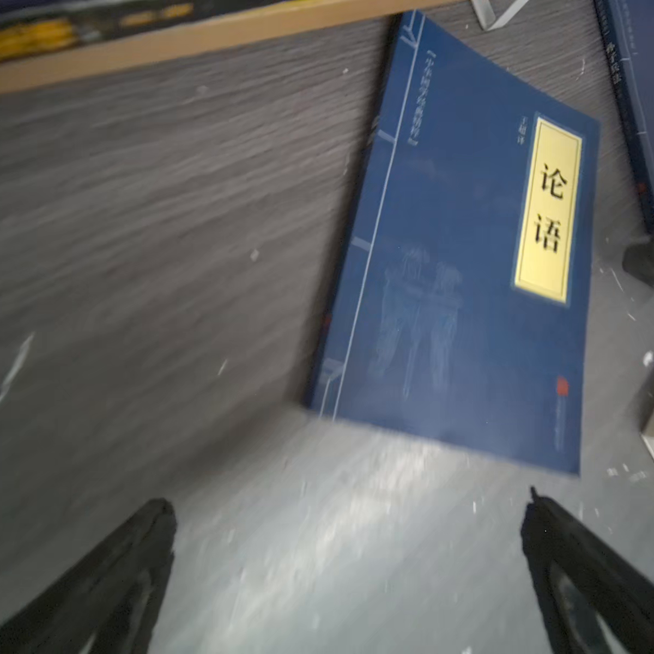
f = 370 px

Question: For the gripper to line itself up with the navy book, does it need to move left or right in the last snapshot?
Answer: Right

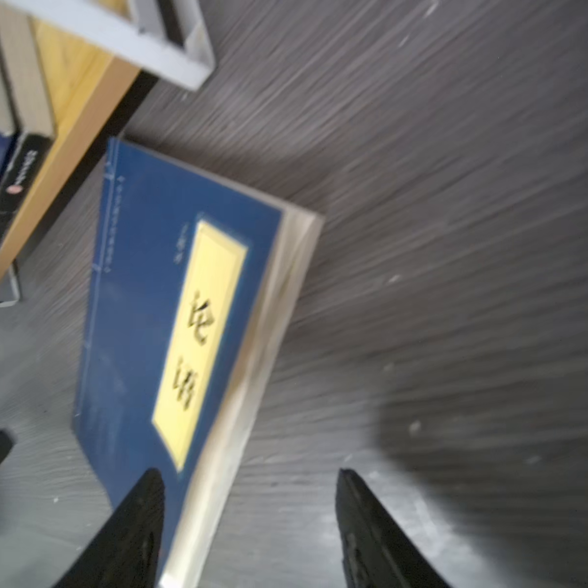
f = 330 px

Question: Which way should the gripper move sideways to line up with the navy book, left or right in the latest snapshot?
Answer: Left

